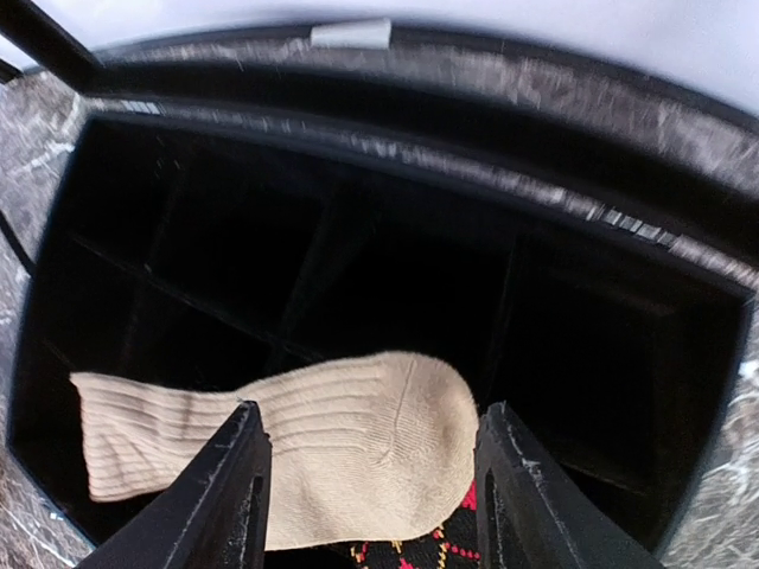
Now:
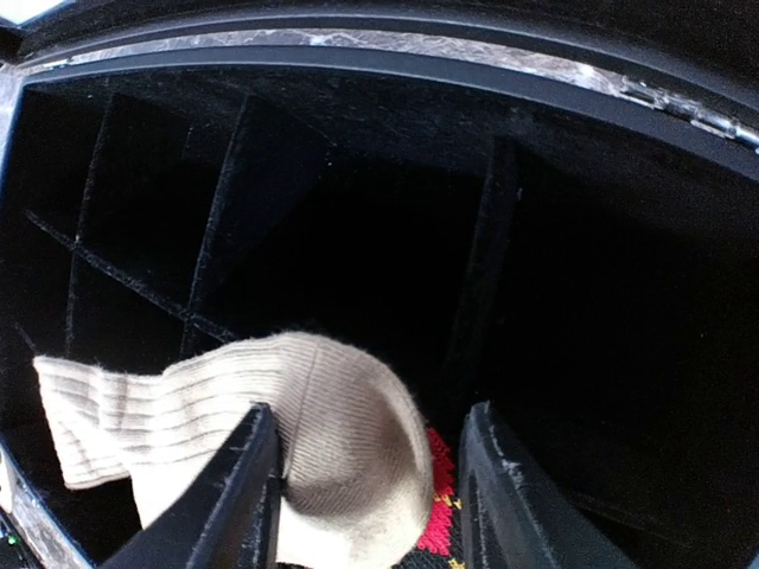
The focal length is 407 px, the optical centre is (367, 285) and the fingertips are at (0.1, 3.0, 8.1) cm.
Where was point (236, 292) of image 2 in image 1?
[313, 324]
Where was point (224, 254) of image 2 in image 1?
[309, 293]
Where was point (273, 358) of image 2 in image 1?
[374, 370]
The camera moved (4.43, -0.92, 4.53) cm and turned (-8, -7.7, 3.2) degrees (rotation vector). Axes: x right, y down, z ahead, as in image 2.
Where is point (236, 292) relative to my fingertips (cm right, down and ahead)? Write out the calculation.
Match in image 1: (313, 324)
Lens distortion: small
With the camera's turn undone = (313, 324) rotated by (8, 7.7, -3.2) degrees = (369, 268)
Shift in x = 369 - 236 = 133 px
Pixels from centre = 369 - 367 = 2 px
Depth = (focal length · move right - pixels from centre · move ahead) / shift = (407 · 4.43 - 2 · 4.53) / 133 = (1803.01 - 9.06) / 133 = 1793.95 / 133 = 13.5 cm
Right of the camera ≈ -4.5 cm
Down from the camera ≈ 0.2 cm
Offset = (right, down, depth) - fingertips = (-4.5, 0.2, 13.5) - (0.1, 3.0, 8.1) = (-4.6, -2.8, 5.4) cm
Would closing now pinch that exact spot? no
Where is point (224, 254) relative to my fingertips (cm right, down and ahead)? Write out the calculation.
Match in image 1: (309, 293)
Lens distortion: small
With the camera's turn undone = (309, 293) rotated by (8, 7.7, -3.2) degrees = (363, 238)
Shift in x = 363 - 224 = 139 px
Pixels from centre = 363 - 367 = -4 px
Depth = (focal length · move right - pixels from centre · move ahead) / shift = (407 · 4.43 - (-4) · 4.53) / 139 = (1803.01 - (-18.12)) / 139 = 1821.13 / 139 = 13.1 cm
Right of the camera ≈ -4.8 cm
Down from the camera ≈ -1.1 cm
Offset = (right, down, depth) - fingertips = (-4.8, -1.1, 13.1) - (0.1, 3.0, 8.1) = (-4.9, -4.1, 5.0) cm
Would closing now pinch that exact spot? no
